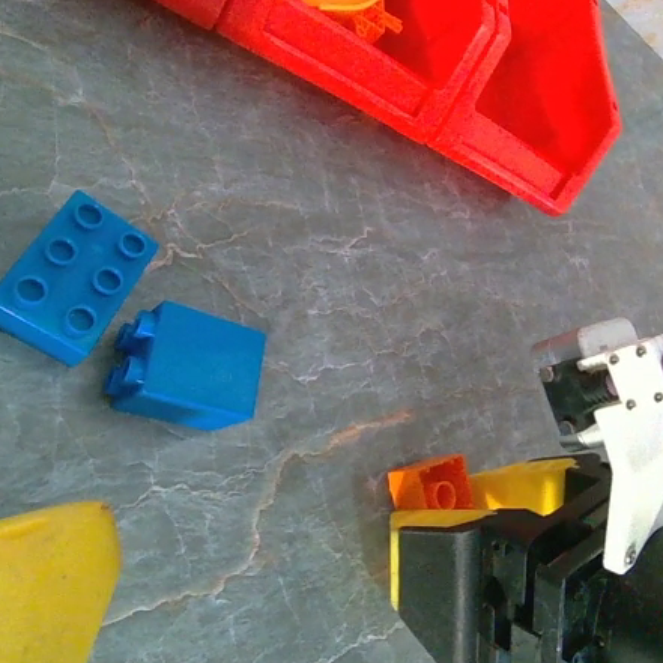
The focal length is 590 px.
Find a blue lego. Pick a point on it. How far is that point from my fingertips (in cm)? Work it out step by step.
Where the fingertips would meet: pixel (403, 530), depth ≈ 9.4 cm
Blue lego: pixel (60, 295), depth ≈ 18.3 cm
Forward = object depth − fingertip depth = 18.3 − 9.4 = 8.9 cm
Right of the fingertips ≈ -10.5 cm
Down from the fingertips ≈ -4.0 cm
Straight-line distance = √(forward² + right² + down²) = √(8.9² + (-10.5)² + (-4.0)²) = 14.3 cm
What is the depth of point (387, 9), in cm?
34.6
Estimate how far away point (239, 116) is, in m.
0.273
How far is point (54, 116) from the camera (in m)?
0.216
